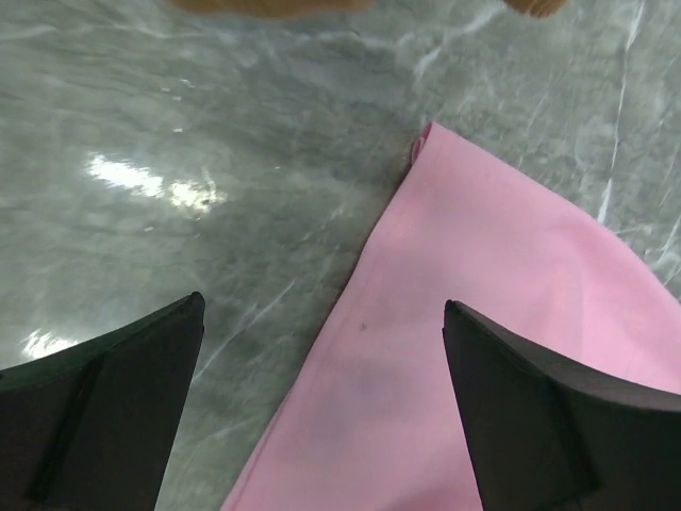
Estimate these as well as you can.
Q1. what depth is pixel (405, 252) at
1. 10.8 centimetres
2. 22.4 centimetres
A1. 2.

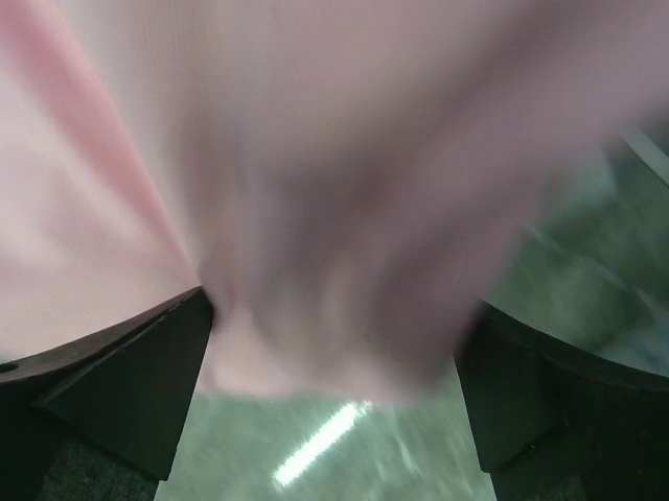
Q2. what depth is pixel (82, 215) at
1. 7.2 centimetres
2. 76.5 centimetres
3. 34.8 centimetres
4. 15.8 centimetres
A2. 4.

